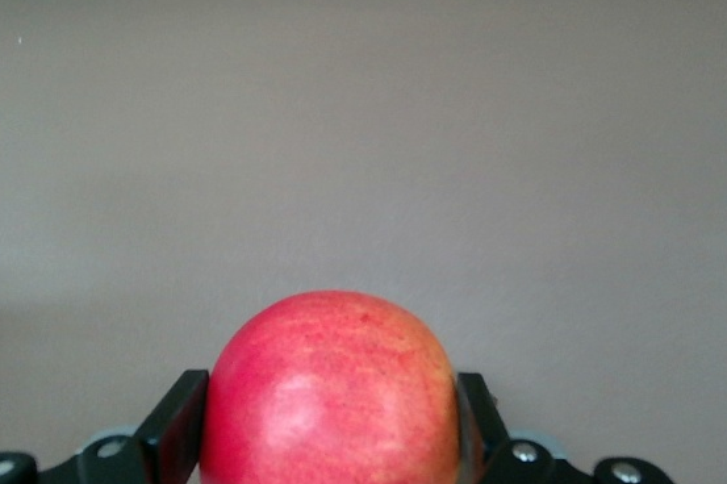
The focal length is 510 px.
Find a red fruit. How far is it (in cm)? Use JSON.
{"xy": [333, 404], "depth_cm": 13.0}
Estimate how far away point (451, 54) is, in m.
0.311
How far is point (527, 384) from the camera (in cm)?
22.9
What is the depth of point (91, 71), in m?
0.358
